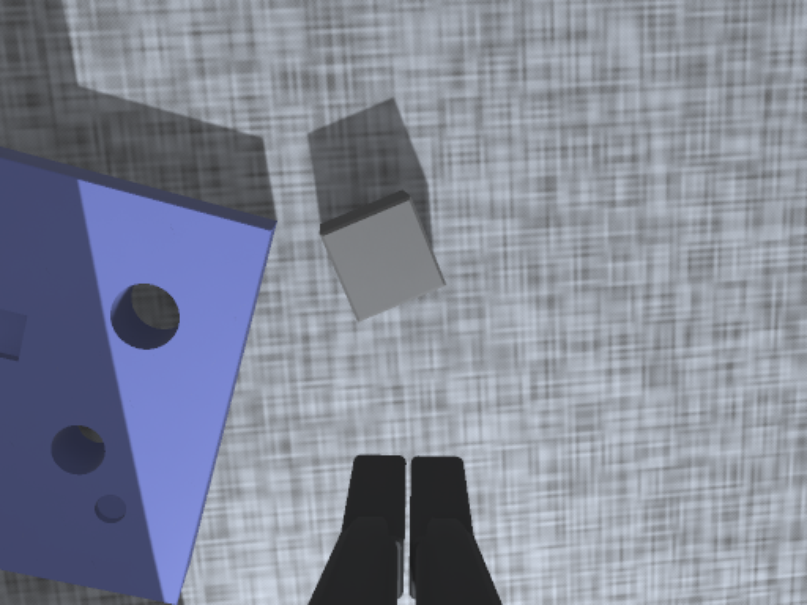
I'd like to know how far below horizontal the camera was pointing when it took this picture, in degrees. About 77 degrees
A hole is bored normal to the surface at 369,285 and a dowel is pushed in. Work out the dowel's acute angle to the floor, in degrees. About 90 degrees
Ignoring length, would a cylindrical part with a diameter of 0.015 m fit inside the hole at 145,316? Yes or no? Yes
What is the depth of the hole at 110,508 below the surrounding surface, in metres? About 0.004 m
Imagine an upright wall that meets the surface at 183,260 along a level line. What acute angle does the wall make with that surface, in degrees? About 90 degrees
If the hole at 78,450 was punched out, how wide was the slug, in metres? About 0.022 m
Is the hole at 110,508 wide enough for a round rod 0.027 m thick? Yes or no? No
